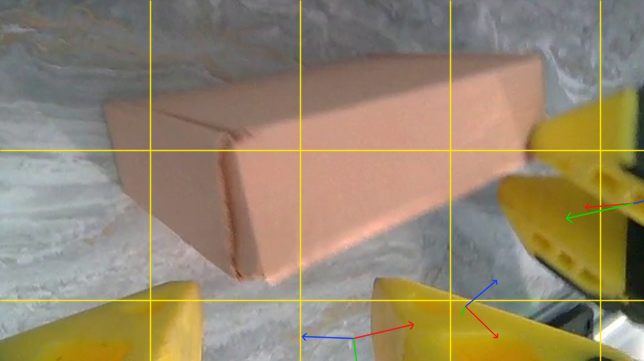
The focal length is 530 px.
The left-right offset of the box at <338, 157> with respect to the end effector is 1.6cm to the right.
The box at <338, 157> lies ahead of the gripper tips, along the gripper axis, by 6.3cm.
